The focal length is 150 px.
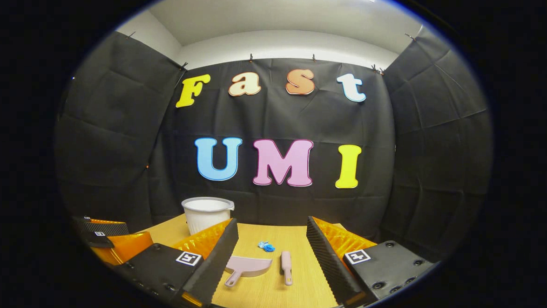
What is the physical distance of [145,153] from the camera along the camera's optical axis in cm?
73.8

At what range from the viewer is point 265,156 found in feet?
2.829

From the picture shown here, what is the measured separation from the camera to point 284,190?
2.756 feet

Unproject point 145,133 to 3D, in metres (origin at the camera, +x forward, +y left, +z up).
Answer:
(0.728, 0.870, 0.168)

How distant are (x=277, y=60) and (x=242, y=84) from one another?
387 mm

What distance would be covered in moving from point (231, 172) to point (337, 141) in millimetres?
682

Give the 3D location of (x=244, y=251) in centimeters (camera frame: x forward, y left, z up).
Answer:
(50.0, 12.1, -47.1)

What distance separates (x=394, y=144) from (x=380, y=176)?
0.939ft

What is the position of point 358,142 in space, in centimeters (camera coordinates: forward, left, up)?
(83.9, -54.1, 8.6)

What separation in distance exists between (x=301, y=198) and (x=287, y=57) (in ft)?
4.145

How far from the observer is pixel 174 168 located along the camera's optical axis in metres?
0.902

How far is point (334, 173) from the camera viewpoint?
2.711ft

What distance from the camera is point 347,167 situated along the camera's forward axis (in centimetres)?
82.4

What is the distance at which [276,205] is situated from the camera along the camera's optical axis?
83.7cm

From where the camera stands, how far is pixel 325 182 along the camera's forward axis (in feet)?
2.707

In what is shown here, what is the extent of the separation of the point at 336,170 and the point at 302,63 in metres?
0.966

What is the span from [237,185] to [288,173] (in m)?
0.319

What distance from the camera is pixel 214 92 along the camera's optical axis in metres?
0.952

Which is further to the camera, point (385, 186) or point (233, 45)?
point (233, 45)

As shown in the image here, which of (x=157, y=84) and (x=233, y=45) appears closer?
(x=157, y=84)
